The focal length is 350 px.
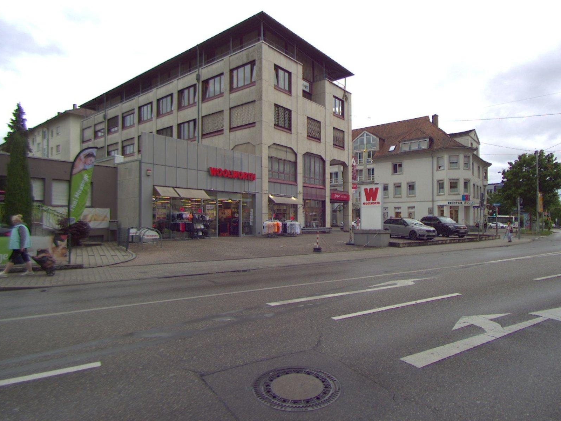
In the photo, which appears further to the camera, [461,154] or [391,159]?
[391,159]

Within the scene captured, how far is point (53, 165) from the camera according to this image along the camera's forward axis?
18.3 m

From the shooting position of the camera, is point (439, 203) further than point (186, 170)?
Yes

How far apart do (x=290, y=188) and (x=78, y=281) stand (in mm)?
20527

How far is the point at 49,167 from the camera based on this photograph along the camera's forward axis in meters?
18.2

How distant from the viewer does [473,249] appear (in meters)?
16.8

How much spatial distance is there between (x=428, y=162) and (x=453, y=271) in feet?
145

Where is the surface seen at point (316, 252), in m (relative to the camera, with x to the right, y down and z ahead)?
(1.67, 1.84, 15.64)

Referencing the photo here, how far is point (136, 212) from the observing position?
743 inches

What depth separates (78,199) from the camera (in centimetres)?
1159

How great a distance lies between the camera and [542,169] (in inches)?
1677

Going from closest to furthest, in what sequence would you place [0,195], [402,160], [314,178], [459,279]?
1. [459,279]
2. [0,195]
3. [314,178]
4. [402,160]

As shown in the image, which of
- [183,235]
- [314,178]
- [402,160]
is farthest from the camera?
[402,160]

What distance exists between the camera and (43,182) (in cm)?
1797

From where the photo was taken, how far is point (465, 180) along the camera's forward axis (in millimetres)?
47070

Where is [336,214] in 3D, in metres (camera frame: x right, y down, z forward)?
(10.00, 0.63, 60.51)

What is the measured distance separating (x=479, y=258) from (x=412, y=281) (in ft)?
20.9

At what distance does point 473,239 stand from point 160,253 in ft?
68.8

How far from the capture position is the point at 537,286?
694 centimetres

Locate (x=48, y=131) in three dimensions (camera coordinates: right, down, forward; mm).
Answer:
(-41275, -13566, 64377)

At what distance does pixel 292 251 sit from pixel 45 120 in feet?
221

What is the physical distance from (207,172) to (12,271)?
13.1m

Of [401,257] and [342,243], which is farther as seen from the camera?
[342,243]
